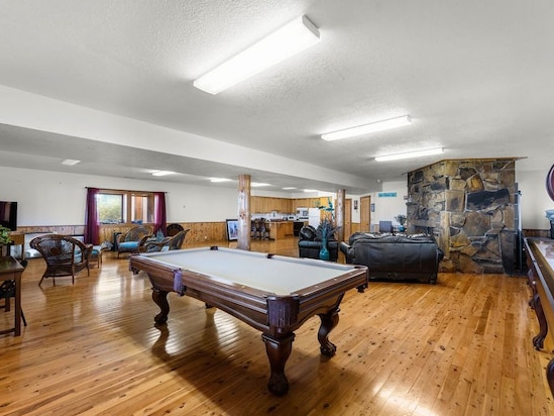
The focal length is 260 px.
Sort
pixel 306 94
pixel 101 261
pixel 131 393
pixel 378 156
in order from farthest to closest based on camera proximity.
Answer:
1. pixel 101 261
2. pixel 378 156
3. pixel 306 94
4. pixel 131 393

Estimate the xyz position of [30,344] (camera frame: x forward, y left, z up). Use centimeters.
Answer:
(240, 233, -129)

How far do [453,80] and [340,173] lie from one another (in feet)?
16.4

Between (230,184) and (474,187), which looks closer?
(474,187)

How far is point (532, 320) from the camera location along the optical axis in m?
3.22

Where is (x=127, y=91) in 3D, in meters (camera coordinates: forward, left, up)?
(2.41, 1.39, 1.08)

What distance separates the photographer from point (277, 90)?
8.03 feet

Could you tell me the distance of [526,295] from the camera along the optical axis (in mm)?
4206

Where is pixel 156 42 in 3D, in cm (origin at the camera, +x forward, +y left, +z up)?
(173, 79, 108)

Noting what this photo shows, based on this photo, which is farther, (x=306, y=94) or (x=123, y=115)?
(x=123, y=115)

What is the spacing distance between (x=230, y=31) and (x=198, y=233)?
9.53 metres

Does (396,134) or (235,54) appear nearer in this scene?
(235,54)

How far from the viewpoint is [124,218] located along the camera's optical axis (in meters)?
8.68

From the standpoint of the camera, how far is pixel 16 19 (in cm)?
149

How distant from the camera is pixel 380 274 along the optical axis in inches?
192

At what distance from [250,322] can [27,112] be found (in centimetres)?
279

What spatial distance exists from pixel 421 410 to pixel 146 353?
2184 millimetres

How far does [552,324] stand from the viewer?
1314 millimetres

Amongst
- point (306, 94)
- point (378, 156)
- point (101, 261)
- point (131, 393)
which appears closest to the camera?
point (131, 393)

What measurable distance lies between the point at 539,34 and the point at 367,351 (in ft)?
8.60

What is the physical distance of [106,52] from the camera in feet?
5.93

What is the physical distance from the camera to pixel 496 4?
1456mm

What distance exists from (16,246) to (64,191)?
1793mm
